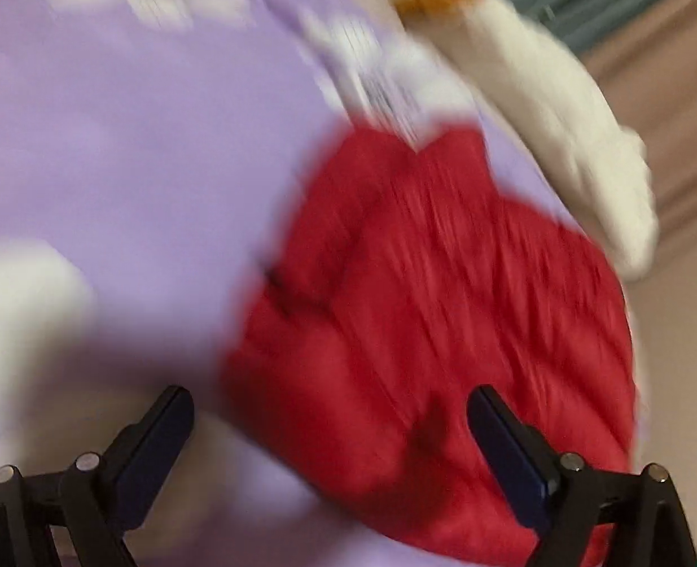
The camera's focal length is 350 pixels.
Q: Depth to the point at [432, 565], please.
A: 134 mm
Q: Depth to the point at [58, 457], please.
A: 69 mm
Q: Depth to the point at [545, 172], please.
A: 451 mm
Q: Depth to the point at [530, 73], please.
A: 381 mm
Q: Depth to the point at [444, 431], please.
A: 138 mm
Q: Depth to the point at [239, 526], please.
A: 97 mm
